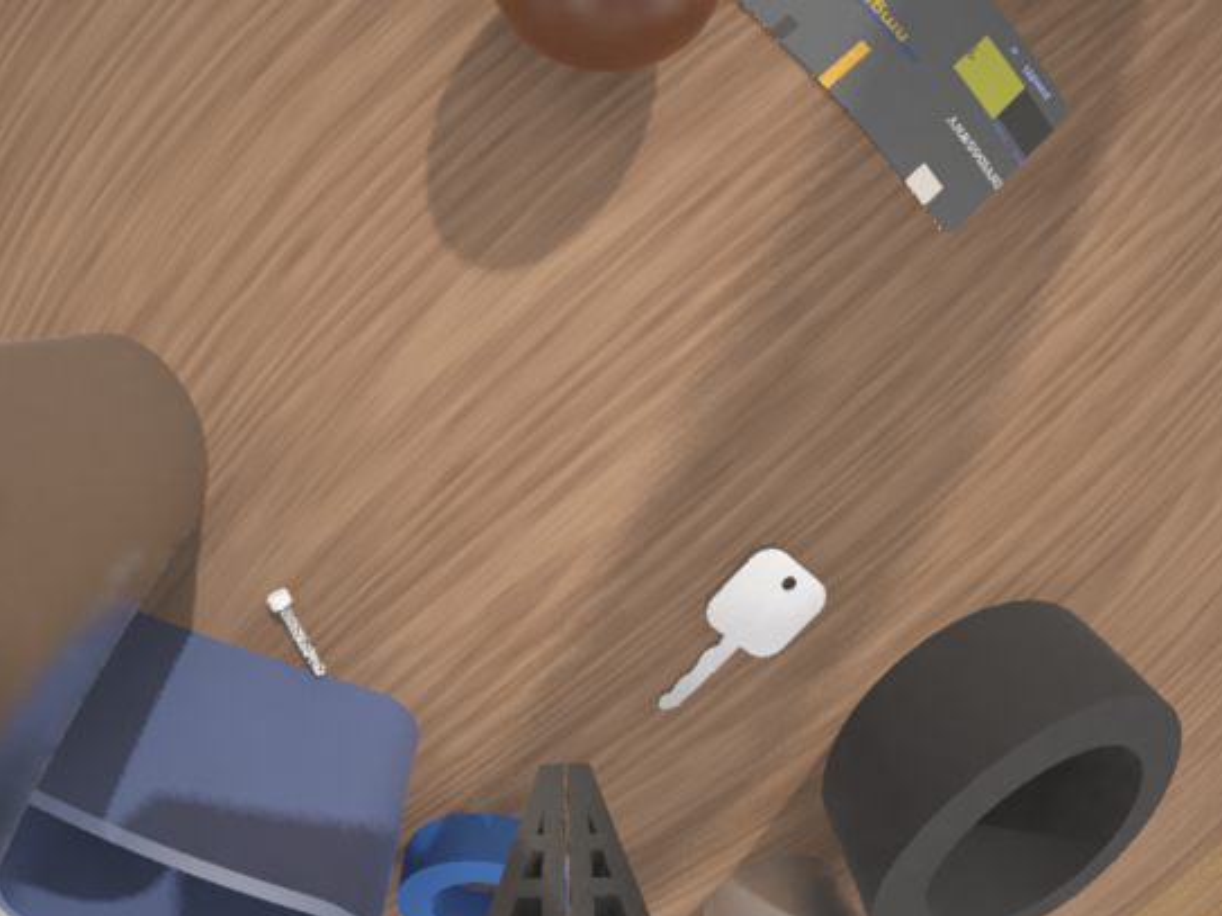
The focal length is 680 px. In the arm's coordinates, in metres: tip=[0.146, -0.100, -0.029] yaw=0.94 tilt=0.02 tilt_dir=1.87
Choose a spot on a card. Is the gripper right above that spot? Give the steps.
Card: pixel (928, 88)
Spot straight below the gripper: (560, 625)
Gap right in the picture ≈ 0.081 m
Gap up in the picture ≈ 0.130 m
Picture right, in the arm's axes = (cos(yaw), sin(yaw)) = (cos(0.94), sin(0.94)) = (0.590, 0.808)
Picture up, in the arm's axes = (-sin(yaw), cos(yaw)) = (-0.808, 0.590)
Move = gap right * picture right + gap up * picture up = 0.081 * (0.590, 0.808) + 0.130 * (-0.808, 0.590) = (-0.057, 0.142) m
New position = tip + move = (0.146, -0.100) + (-0.057, 0.142) = (0.089, 0.042) m
Length of the move = sqrt((-0.057)^2 + 0.142^2) = 0.153 m
Lined up (within 0.02 m)? 0.153 >= 0.02, so no
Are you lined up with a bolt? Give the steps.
Bolt: pixel (295, 629)
Spot straight below the gripper: (560, 625)
Gap right in the picture ≈ -0.066 m
Gap up in the picture ≈ 0.002 m
Picture right, in the arm's axes = (cos(yaw), sin(yaw)) = (cos(0.94), sin(0.94)) = (0.590, 0.808)
Picture up, in the arm's axes = (-sin(yaw), cos(yaw)) = (-0.808, 0.590)
Move = gap right * picture right + gap up * picture up = -0.066 * (0.590, 0.808) + 0.002 * (-0.808, 0.590) = (-0.041, -0.052) m
New position = tip + move = (0.146, -0.100) + (-0.041, -0.052) = (0.105, -0.152) m
Length of the move = sqrt((-0.041)^2 + (-0.052)^2) = 0.066 m
Lined up (within 0.02 m)? 0.066 >= 0.02, so no
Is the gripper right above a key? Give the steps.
Key: pixel (752, 613)
Spot straight below the gripper: (560, 625)
Gap right in the picture ≈ 0.047 m
Gap up in the picture ≈ 0.003 m
Picture right, in the arm's axes = (cos(yaw), sin(yaw)) = (cos(0.94), sin(0.94)) = (0.590, 0.808)
Picture up, in the arm's axes = (-sin(yaw), cos(yaw)) = (-0.808, 0.590)
Move = gap right * picture right + gap up * picture up = 0.047 * (0.590, 0.808) + 0.003 * (-0.808, 0.590) = (0.025, 0.040) m
New position = tip + move = (0.146, -0.100) + (0.025, 0.040) = (0.171, -0.060) m
Length of the move = sqrt(0.025^2 + 0.040^2) = 0.047 m
Lined up (within 0.02 m)? 0.047 >= 0.02, so no
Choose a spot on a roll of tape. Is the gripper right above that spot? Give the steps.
Roll of tape: pixel (448, 863)
Spot straight below the gripper: (560, 625)
Gap right in the picture ≈ -0.032 m
Gap up in the picture ≈ -0.068 m
Picture right, in the arm's axes = (cos(yaw), sin(yaw)) = (cos(0.94), sin(0.94)) = (0.590, 0.808)
Picture up, in the arm's axes = (-sin(yaw), cos(yaw)) = (-0.808, 0.590)
Move = gap right * picture right + gap up * picture up = -0.032 * (0.590, 0.808) + (-0.068) * (-0.808, 0.590) = (0.036, -0.066) m
New position = tip + move = (0.146, -0.100) + (0.036, -0.066) = (0.182, -0.166) m
Length of the move = sqrt(0.036^2 + (-0.066)^2) = 0.075 m
Lined up (within 0.02 m)? 0.075 >= 0.02, so no
